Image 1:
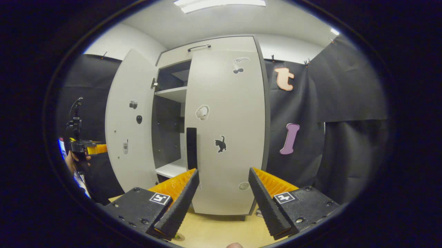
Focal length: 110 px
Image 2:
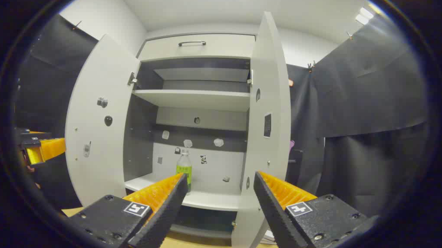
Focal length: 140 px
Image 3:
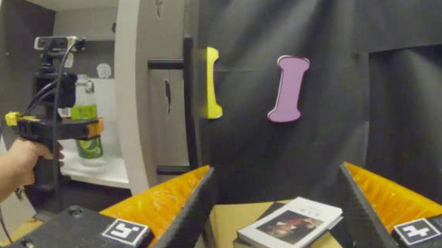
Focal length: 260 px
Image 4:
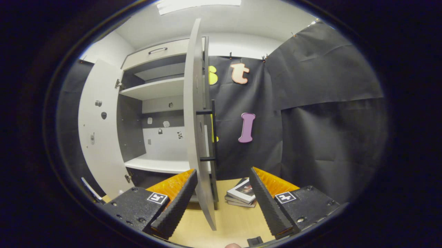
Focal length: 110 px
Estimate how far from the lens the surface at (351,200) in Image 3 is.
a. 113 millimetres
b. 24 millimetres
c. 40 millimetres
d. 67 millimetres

a.

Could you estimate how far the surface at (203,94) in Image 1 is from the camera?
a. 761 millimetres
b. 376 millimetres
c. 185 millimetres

b.

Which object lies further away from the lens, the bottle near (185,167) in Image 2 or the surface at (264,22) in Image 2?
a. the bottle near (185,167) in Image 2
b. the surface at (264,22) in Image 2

a.

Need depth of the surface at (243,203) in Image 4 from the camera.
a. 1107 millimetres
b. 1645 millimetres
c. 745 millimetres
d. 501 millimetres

d.

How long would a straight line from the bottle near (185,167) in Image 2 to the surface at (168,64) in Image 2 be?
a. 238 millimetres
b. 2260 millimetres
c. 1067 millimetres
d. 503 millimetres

d.

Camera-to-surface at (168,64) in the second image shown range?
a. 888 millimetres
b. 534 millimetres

b.

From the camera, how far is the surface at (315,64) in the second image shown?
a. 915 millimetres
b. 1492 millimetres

a.

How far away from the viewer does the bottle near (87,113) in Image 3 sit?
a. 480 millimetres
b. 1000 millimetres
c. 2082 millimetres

a.

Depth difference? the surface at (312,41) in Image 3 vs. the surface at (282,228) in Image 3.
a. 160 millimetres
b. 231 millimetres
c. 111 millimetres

b.

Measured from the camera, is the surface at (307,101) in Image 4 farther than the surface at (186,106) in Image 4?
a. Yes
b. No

a.

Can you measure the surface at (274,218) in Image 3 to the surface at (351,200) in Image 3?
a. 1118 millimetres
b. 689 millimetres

b.

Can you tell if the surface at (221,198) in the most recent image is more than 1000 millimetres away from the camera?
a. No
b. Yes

a.

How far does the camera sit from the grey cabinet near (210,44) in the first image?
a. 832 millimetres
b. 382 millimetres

b.

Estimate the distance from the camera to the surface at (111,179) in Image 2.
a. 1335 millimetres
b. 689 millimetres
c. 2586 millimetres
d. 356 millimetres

d.

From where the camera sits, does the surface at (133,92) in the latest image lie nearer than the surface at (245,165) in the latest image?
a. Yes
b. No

a.

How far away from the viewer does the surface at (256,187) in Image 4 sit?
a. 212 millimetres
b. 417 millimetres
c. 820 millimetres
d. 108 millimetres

d.

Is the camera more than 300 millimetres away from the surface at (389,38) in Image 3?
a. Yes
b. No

a.

